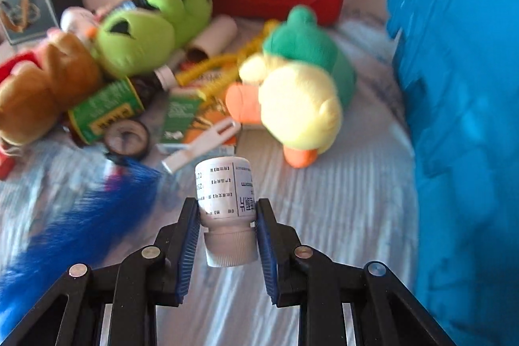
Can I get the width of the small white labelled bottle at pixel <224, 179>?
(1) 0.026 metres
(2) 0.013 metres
1
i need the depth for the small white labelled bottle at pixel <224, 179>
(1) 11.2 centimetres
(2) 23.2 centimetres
1
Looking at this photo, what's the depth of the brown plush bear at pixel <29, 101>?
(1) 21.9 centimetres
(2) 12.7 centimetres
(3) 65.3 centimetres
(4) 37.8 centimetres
1
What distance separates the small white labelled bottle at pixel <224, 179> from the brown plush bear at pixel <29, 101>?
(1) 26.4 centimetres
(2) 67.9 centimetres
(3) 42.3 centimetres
1
